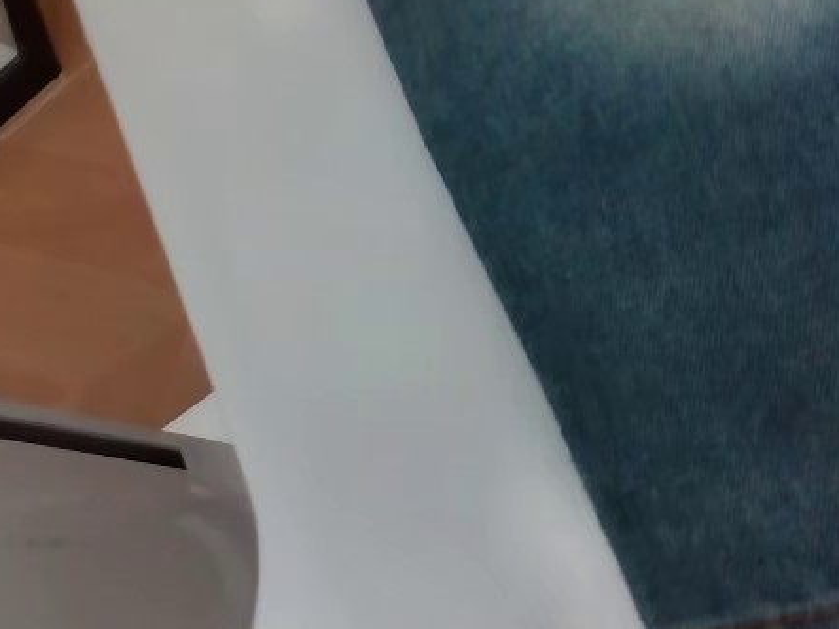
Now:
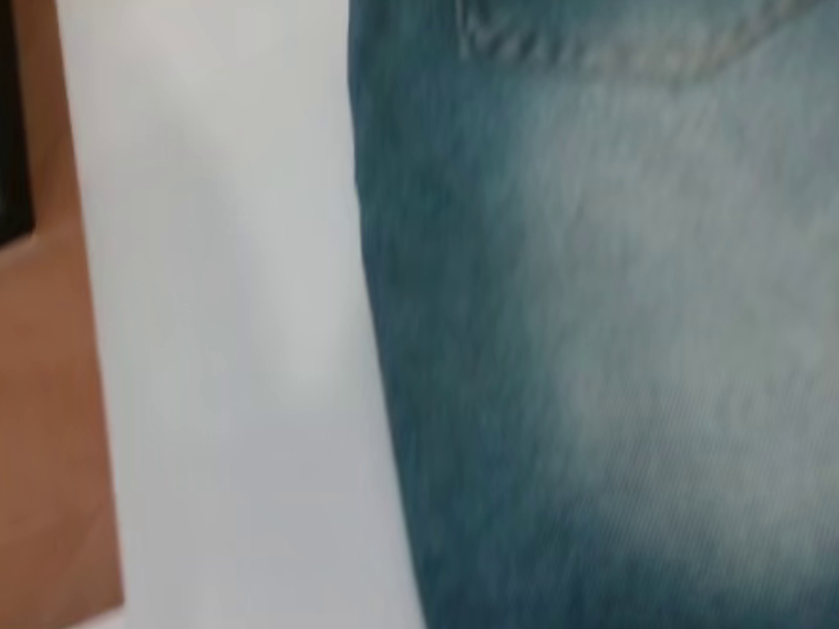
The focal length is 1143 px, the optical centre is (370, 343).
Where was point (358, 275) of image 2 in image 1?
out of view
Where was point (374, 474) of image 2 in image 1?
[377, 67]
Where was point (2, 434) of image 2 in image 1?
[81, 273]
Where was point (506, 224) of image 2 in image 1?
out of view
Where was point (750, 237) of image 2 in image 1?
out of view
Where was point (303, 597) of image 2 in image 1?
[335, 195]
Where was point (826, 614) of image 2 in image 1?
[824, 57]
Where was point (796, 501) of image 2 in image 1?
out of view
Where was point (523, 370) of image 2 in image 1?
out of view
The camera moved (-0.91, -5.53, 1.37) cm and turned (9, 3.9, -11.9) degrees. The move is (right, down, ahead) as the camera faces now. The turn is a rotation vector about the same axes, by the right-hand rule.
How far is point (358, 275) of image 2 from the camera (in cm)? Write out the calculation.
In image 1: out of view, so can't triangulate
Estimated depth ≈ 30.3 cm
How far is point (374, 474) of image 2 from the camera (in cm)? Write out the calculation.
In image 1: (377, 67)
Lens distortion: small
Corrected for the turn = (377, 67) rotated by (-9, -3.9, 11.9) degrees = (337, 249)
Disparity in y = 249 - 474 = -225 px
Pixels from centre = 249 - 343 = -94 px
Depth = (focal length × move down - pixels from centre × move ahead) / disparity = (1143 × (-5.53) - (-94) × 1.37) / (-225) = (-6320.79 - (-128.78)) / (-225) = -6192.01 / (-225) = 27.5 cm
